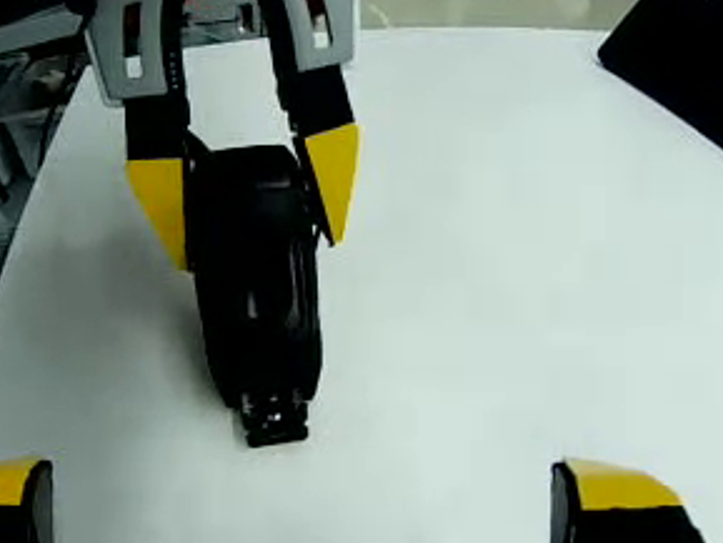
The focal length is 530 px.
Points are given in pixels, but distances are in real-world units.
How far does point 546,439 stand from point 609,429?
3.1 cm

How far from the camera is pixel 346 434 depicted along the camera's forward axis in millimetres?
203

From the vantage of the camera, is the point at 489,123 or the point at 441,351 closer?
the point at 441,351

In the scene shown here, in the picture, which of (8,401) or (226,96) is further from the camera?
(226,96)

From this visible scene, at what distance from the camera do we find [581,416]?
0.696ft

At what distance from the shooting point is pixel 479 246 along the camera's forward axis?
28.9 cm

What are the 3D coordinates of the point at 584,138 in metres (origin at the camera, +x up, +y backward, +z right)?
(0.100, -0.388, 0.179)

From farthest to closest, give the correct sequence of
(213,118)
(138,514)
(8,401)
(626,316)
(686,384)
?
1. (213,118)
2. (626,316)
3. (686,384)
4. (8,401)
5. (138,514)

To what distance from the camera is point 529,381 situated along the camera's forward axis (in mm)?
226

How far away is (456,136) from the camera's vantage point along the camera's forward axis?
1.234 ft

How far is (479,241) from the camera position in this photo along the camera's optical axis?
0.961ft

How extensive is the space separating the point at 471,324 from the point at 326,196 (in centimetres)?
9.8

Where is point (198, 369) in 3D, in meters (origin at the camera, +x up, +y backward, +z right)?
(-0.043, -0.219, -0.069)

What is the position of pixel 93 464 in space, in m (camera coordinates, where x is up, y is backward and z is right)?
(-0.078, -0.180, -0.101)

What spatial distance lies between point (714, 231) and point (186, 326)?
341 mm

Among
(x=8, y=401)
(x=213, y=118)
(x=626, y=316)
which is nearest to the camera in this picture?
(x=8, y=401)

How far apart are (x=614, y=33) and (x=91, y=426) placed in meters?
0.597

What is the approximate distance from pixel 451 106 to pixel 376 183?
13.1 centimetres

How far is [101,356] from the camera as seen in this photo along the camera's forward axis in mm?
218

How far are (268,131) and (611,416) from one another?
0.289 meters

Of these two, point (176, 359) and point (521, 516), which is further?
point (176, 359)

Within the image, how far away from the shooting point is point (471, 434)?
0.206m

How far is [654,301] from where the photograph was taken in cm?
26.4
